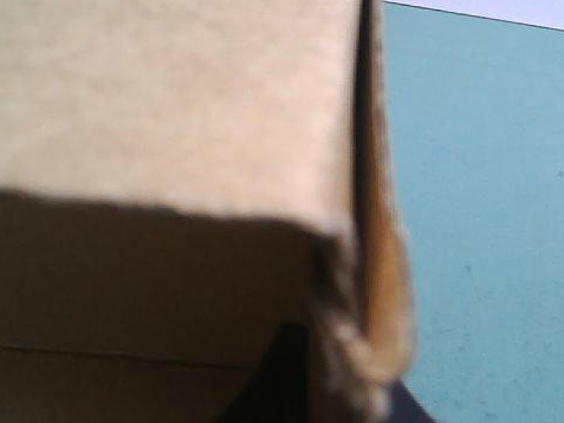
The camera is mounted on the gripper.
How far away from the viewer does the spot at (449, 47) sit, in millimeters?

I'd say 380 mm.

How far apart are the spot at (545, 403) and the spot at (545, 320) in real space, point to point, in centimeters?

approx 3.9 cm

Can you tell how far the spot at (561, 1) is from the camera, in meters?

That's 0.421 m.

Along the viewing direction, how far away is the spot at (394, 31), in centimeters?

38.8 cm or so.

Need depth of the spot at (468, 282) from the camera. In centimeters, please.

27.2 cm, roughly.

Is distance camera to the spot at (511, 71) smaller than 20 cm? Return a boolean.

false

